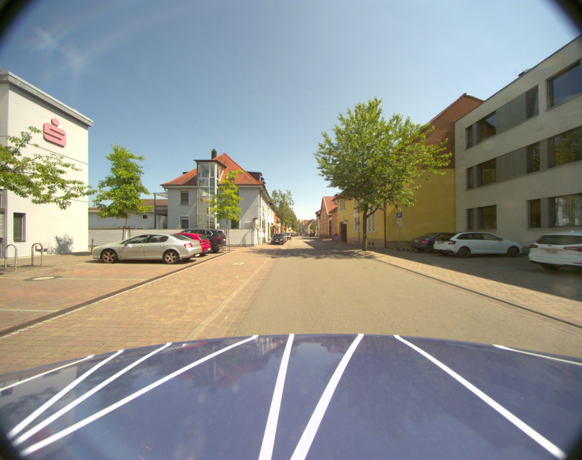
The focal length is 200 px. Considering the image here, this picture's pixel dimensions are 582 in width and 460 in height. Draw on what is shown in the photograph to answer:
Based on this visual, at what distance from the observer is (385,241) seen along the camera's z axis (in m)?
17.9

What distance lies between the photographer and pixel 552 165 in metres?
11.2

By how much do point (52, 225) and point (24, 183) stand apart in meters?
8.94

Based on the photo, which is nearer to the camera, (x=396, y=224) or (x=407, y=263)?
(x=407, y=263)

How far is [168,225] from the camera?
971 inches

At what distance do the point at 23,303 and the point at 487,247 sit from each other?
18.1 meters

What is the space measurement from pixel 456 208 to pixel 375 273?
1484 cm

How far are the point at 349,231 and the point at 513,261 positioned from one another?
19100mm

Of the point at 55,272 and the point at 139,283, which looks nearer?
the point at 139,283

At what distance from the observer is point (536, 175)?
1178 centimetres

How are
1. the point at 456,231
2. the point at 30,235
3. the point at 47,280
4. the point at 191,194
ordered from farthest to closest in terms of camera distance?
the point at 191,194, the point at 456,231, the point at 30,235, the point at 47,280

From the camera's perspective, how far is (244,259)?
1261 centimetres

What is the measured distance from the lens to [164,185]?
24681 millimetres

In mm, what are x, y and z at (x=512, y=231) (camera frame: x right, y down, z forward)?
(14087, -37, 13038)

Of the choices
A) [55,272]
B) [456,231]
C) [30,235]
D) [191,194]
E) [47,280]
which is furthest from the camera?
[191,194]

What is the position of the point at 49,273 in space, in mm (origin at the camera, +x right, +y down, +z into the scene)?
(-9098, 1545, 7668)

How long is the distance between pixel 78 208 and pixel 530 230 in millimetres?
28783

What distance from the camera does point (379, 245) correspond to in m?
19.4

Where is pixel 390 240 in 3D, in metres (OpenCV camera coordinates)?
(8.51, 0.70, 17.76)

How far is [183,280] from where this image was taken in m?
7.05

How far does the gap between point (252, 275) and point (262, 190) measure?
63.9ft

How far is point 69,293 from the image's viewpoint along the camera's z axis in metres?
5.39

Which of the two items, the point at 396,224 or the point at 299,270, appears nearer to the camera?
the point at 299,270
